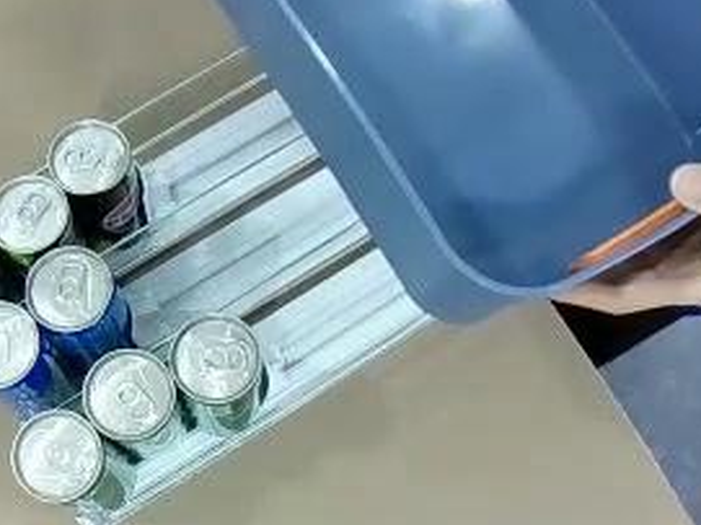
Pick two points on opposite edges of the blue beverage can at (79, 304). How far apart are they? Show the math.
Actual size ≈ 4.9 cm
Endpoints: (42, 327), (116, 283)
Size in the image = √((116 - 42)² + (327 - 283)²) = 86 px
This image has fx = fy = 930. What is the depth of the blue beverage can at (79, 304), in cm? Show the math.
Depth = focal length × actual size / size in the image = 930 × 4.9 / 86 = 53.0 cm
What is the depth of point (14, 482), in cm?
64.4
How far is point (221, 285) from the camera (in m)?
0.673
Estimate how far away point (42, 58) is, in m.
0.736
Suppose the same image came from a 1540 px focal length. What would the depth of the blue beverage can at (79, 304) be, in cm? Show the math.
Depth = focal length × actual size / size in the image = 1540 × 4.9 / 86 = 87.7 cm
